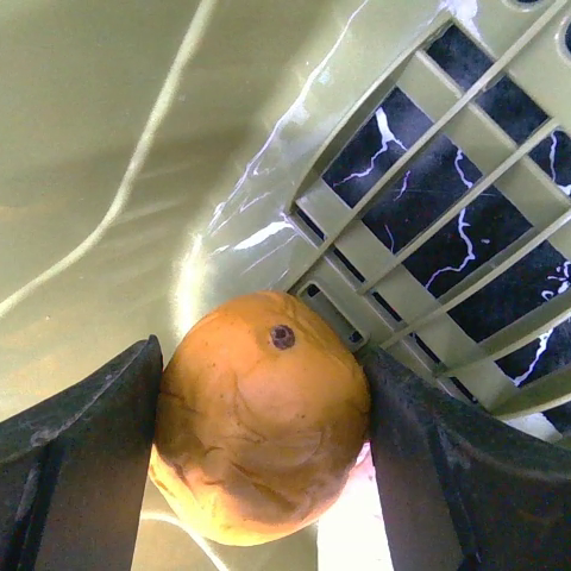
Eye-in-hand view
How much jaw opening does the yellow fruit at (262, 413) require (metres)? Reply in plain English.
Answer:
A gripper closing on the yellow fruit at (262, 413) needs an opening of about 0.060 metres.
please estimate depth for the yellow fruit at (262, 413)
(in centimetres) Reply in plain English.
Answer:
The yellow fruit at (262, 413) has a depth from the camera of 11.6 centimetres.
